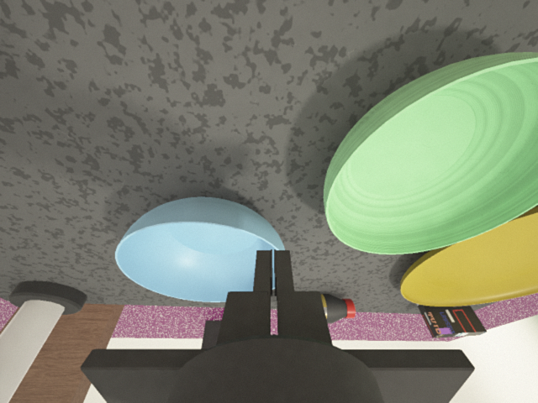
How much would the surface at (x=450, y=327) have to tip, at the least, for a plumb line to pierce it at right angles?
~90°
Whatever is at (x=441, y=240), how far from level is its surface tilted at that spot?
~87°
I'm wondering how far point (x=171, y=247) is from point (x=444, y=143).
~27.0 cm
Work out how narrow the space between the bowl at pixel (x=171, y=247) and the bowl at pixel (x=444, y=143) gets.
~4.4 cm
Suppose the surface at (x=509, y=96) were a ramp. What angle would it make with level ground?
~41°
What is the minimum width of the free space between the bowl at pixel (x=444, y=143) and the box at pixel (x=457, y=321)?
~29.2 cm
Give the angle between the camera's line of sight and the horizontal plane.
~44°
